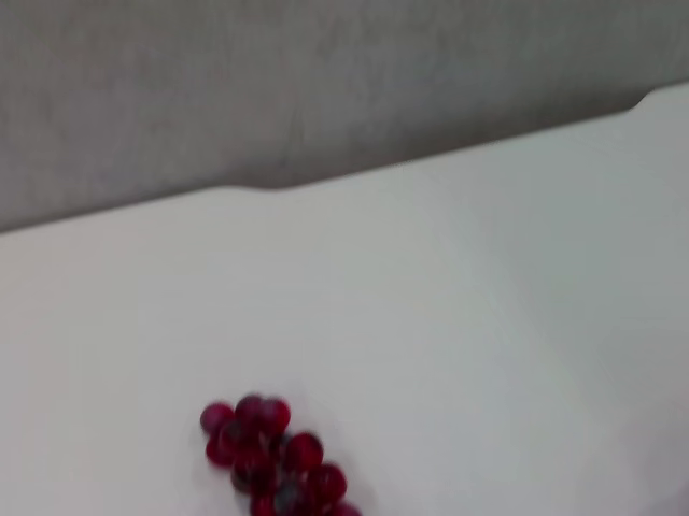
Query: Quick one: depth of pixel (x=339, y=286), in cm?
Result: 40.6 centimetres, roughly.
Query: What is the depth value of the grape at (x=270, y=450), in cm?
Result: Maybe 30.8 centimetres.
